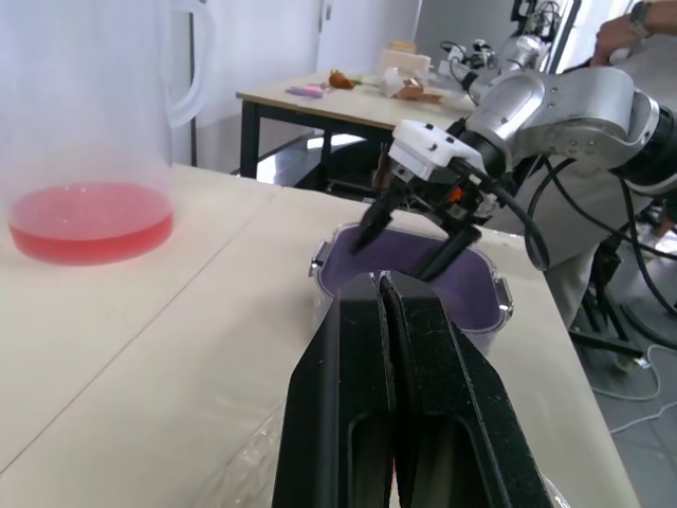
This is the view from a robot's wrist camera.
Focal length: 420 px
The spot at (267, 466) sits 9.7in from the camera.
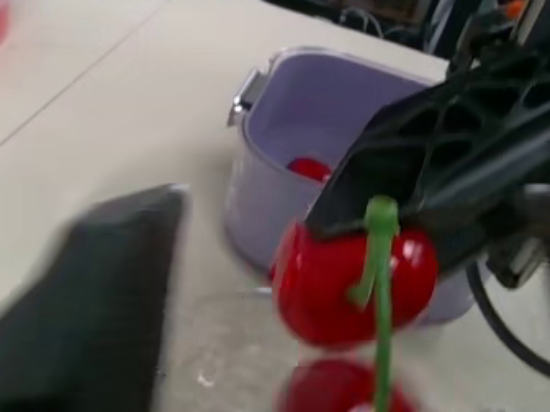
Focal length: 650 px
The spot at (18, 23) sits 19.3in from the camera.
